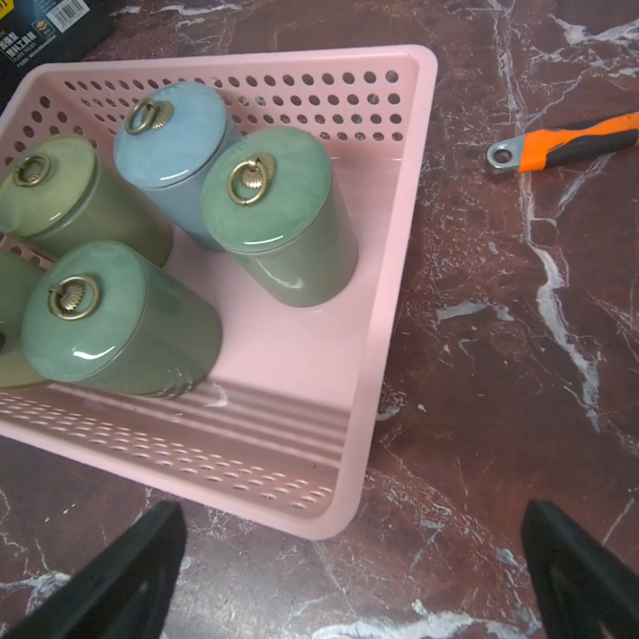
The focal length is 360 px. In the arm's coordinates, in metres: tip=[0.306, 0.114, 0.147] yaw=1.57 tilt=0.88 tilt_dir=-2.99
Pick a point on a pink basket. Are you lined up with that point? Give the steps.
Pink basket: pixel (392, 251)
Spot straight below the gripper: (393, 496)
Error right in the picture ≈ 0.010 m
Error up in the picture ≈ 0.106 m
Picture right, in the arm's axes = (cos(yaw), sin(yaw)) = (cos(1.57), sin(1.57)) = (0.001, 1.000)
Picture up, in the arm's axes = (-sin(yaw), cos(yaw)) = (-1.000, 0.001)
Move = error right × picture right + error up × picture up = 0.010 × (0.001, 1.000) + 0.106 × (-1.000, 0.001) = (-0.106, 0.010) m
Goal = tip + move = (0.306, 0.114) + (-0.106, 0.010) = (0.200, 0.124) m
Distance to move = √((-0.106)² + 0.010²) = 0.106 m
Lined up (within 0.02 m)? 0.106 ≥ 0.02, so no
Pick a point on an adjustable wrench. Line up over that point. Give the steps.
Adjustable wrench: pixel (624, 130)
Spot straight below the gripper: (393, 496)
Error right in the picture ≈ 0.171 m
Error up in the picture ≈ 0.218 m
Picture right, in the arm's axes = (cos(yaw), sin(yaw)) = (cos(1.57), sin(1.57)) = (0.001, 1.000)
Picture up, in the arm's axes = (-sin(yaw), cos(yaw)) = (-1.000, 0.001)
Move = error right × picture right + error up × picture up = 0.171 × (0.001, 1.000) + 0.218 × (-1.000, 0.001) = (-0.218, 0.171) m
Goal = tip + move = (0.306, 0.114) + (-0.218, 0.171) = (0.088, 0.285) m
Distance to move = √((-0.218)² + 0.171²) = 0.277 m
Lined up before the move (within 0.02 m)? 0.277 ≥ 0.02, so no
